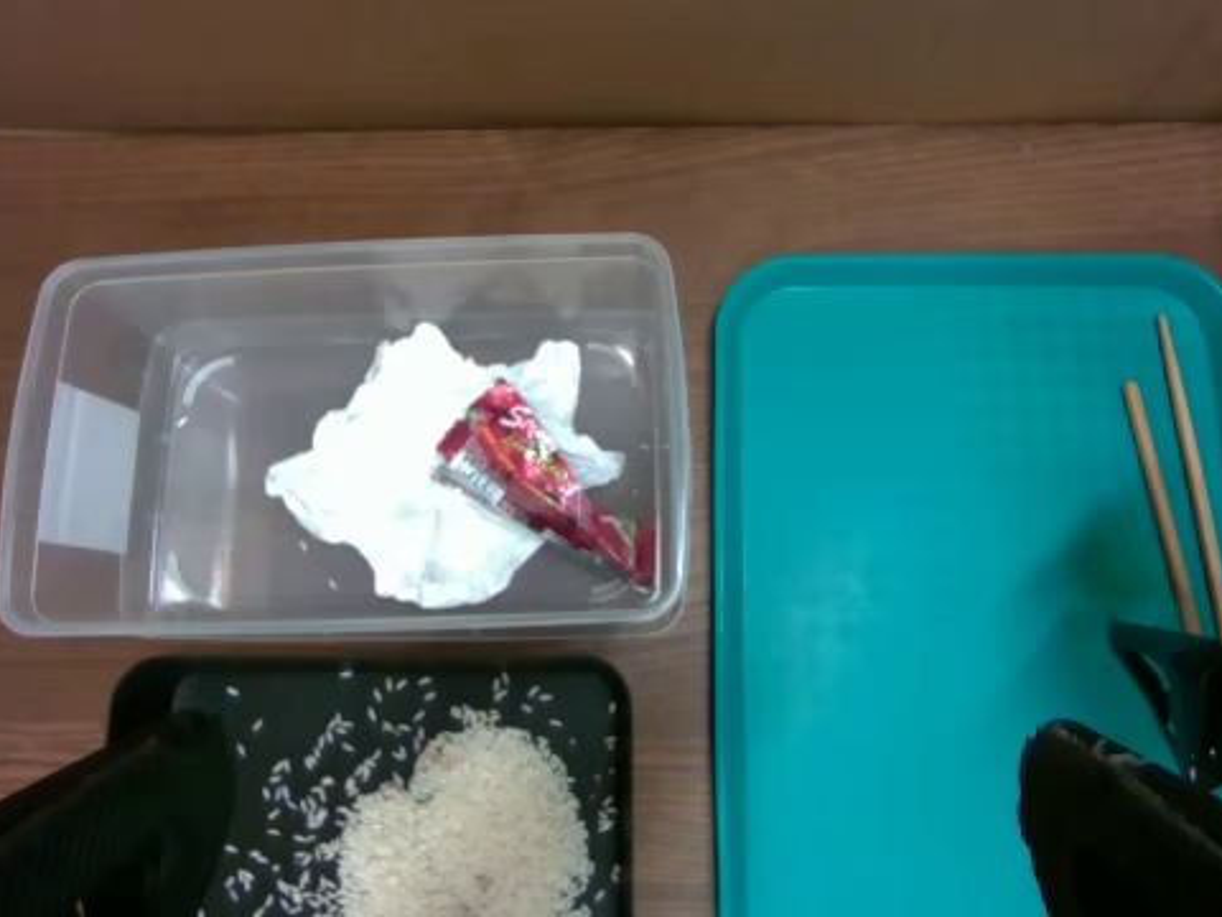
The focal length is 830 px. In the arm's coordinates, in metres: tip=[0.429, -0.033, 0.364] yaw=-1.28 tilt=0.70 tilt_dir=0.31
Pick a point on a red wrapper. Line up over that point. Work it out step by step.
Red wrapper: at (507, 467)
Where the gripper would land: (639, 683)
Offset right in the image ≈ -0.069 m
Offset up in the image ≈ 0.108 m
Image right, in the arm's axes = (cos(yaw), sin(yaw)) = (cos(-1.28), sin(-1.28)) = (0.287, -0.958)
Image up, in the arm's axes = (-sin(yaw), cos(yaw)) = (0.958, 0.287)
Move = offset right × image right + offset up × image up = -0.069 × (0.287, -0.958) + 0.108 × (0.958, 0.287) = (0.084, 0.097) m
Goal = tip + move = (0.429, -0.033) + (0.084, 0.097) = (0.513, 0.064) m
Distance to move = √(0.084² + 0.097²) = 0.128 m
Lined up already (within 0.02 m)? 0.128 ≥ 0.02, so no
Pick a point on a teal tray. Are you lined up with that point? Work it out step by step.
Teal tray: at (938, 548)
Where the gripper would land: (639, 683)
Offset right in the image ≈ 0.166 m
Offset up in the image ≈ 0.074 m
Image right, in the arm's axes = (cos(yaw), sin(yaw)) = (cos(-1.28), sin(-1.28)) = (0.287, -0.958)
Image up, in the arm's axes = (-sin(yaw), cos(yaw)) = (0.958, 0.287)
Move = offset right × image right + offset up × image up = 0.166 × (0.287, -0.958) + 0.074 × (0.958, 0.287) = (0.119, -0.138) m
Goal = tip + move = (0.429, -0.033) + (0.119, -0.138) = (0.548, -0.171) m
Distance to move = √(0.119² + (-0.138)²) = 0.182 m
Lined up (within 0.02 m)? 0.182 ≥ 0.02, so no
